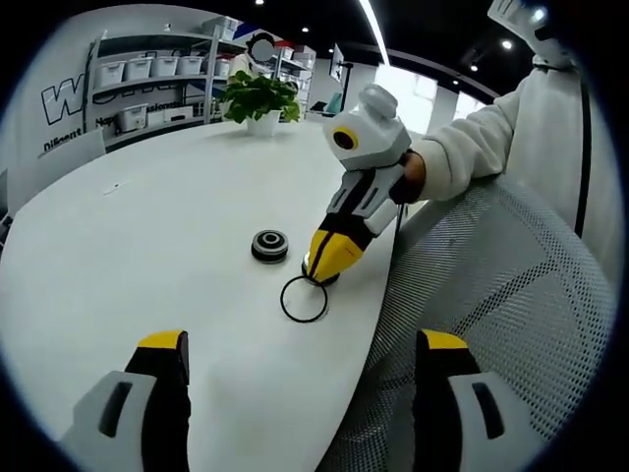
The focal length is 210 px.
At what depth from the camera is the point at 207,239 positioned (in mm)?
251

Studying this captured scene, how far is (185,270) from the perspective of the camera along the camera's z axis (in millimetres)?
203

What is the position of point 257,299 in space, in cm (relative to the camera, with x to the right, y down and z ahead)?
(-5.1, 5.9, 19.5)

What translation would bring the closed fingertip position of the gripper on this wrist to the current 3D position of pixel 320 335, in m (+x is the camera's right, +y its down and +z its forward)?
(0.007, 0.029, 0.060)

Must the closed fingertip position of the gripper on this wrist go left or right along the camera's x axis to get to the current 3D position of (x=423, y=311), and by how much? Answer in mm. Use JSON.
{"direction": "right", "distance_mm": 124}

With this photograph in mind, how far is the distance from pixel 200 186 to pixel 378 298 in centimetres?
37.5

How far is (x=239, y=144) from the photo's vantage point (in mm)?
680

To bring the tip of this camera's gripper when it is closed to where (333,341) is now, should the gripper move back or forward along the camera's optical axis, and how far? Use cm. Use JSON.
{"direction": "forward", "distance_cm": 5.6}

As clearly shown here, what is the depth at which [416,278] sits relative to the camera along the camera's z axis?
9.69 inches

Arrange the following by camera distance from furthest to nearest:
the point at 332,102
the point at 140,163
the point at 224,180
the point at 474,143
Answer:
the point at 332,102 → the point at 140,163 → the point at 224,180 → the point at 474,143

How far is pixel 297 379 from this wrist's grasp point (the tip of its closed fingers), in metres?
0.059

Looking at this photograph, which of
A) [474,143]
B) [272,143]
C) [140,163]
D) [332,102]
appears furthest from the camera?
[332,102]

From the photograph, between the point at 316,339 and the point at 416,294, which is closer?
the point at 316,339

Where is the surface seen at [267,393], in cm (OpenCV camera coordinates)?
(-3.2, 11.8, 12.5)

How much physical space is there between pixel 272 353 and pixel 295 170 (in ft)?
1.450

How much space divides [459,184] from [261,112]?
773mm

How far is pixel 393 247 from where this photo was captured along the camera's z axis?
0.343 m

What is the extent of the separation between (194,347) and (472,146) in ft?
1.334

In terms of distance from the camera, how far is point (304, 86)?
3804 millimetres

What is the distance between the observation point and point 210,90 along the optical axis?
1804 millimetres

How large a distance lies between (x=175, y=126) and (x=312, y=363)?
3034 mm

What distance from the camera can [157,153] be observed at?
0.539m

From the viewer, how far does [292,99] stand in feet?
2.403

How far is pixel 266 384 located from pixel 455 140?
1.168 ft

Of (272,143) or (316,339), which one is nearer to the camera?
(316,339)

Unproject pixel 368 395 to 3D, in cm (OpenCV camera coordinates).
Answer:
(5.4, 14.4, 14.6)

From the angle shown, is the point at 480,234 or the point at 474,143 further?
the point at 474,143
